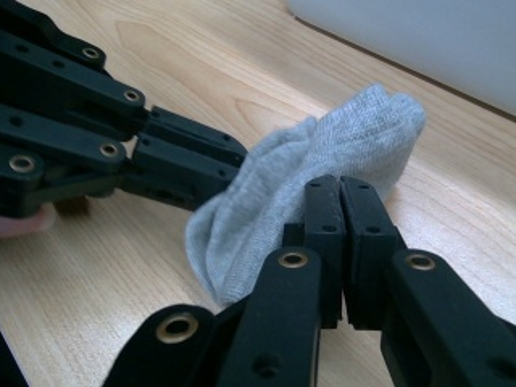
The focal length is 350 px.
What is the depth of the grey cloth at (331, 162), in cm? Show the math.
Actual size: about 7.8 cm
Edges: (191, 262), (416, 103)
Apparent size = sqrt((416 - 191)^2 + (262 - 103)^2) = 276 px
Distance = focal length * actual size / apparent size = 350 * 7.8 / 276 = 9.9 cm
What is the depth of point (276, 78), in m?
0.19
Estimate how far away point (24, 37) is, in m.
0.11
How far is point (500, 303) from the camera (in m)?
0.12
